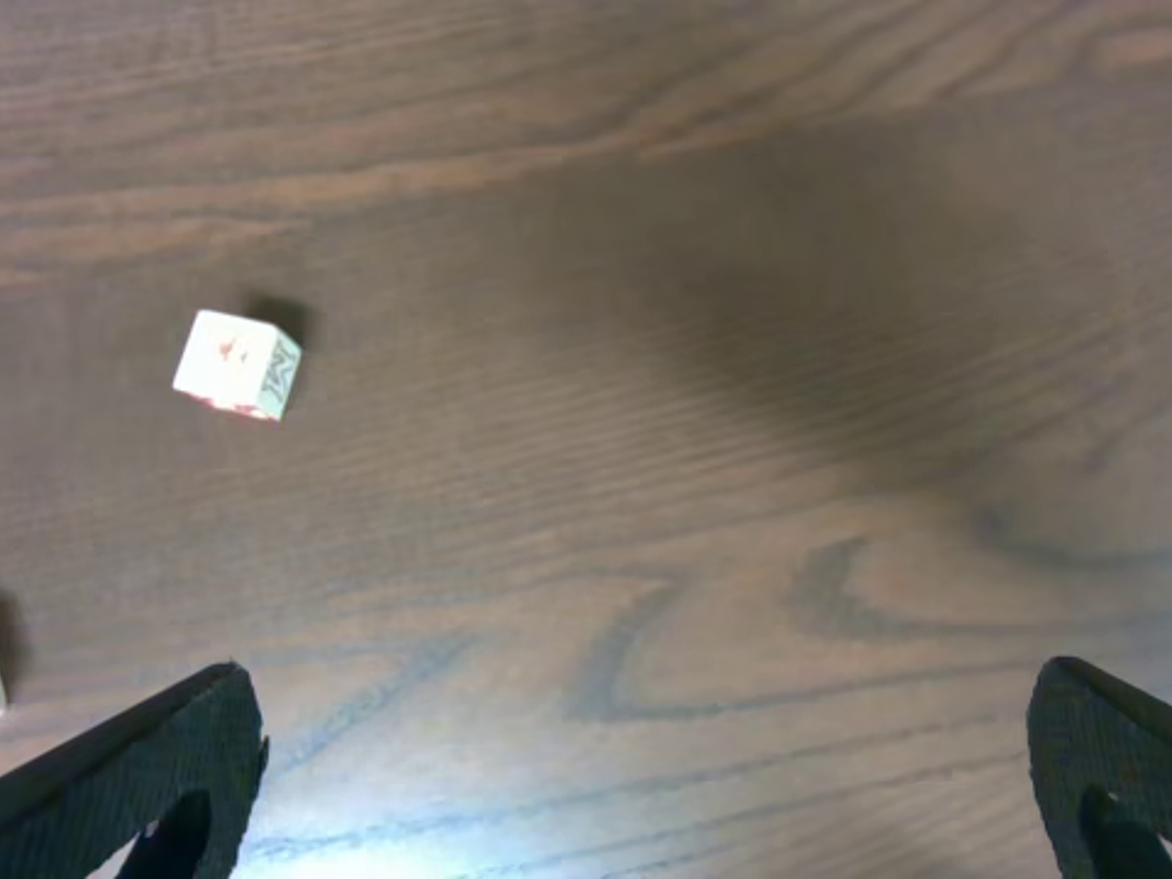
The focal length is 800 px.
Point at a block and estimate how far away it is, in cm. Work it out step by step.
Pixel: (240, 357)
Endpoints: (225, 407), (251, 321)
Size in pixels = √((251 - 225)² + (407 - 321)²) = 90 px
True size ≈ 3.3 cm
Distance = focal length · true size / size in pixels = 800 · 3.3 / 90 = 29.3 cm
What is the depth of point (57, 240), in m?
0.319
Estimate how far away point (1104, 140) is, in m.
0.364
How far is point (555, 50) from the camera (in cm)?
35.3
